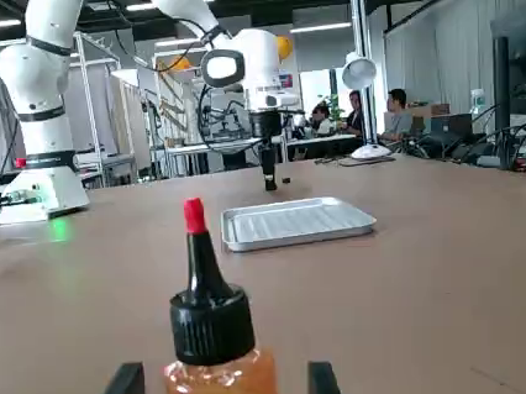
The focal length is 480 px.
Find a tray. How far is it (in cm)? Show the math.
Pixel: (322, 219)
Opposite edges: (223, 232), (365, 213)
Apparent size = √((365 − 223)² + (232 − 213)²) = 143 px
Real size ≈ 20.2 cm
Distance from the camera = focal length × real size ÷ apparent size = 480 × 20.2 ÷ 143 = 67.8 cm
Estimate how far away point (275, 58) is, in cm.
108.3
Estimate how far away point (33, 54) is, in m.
1.058
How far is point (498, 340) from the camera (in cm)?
29.4
